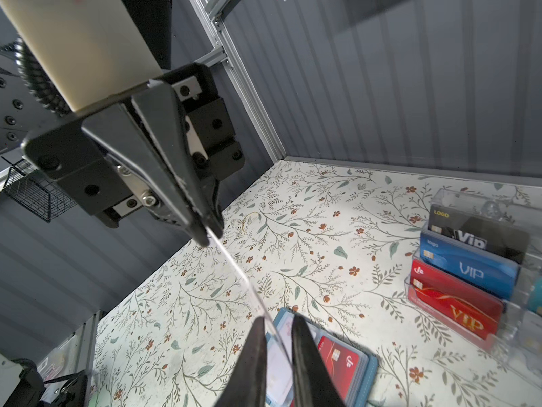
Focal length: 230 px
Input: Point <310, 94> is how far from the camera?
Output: Approx. 0.592 m
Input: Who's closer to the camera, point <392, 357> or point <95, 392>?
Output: Point <392, 357>
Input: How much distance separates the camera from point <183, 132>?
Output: Approx. 0.109 m
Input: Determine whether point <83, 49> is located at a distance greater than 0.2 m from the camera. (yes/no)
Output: No
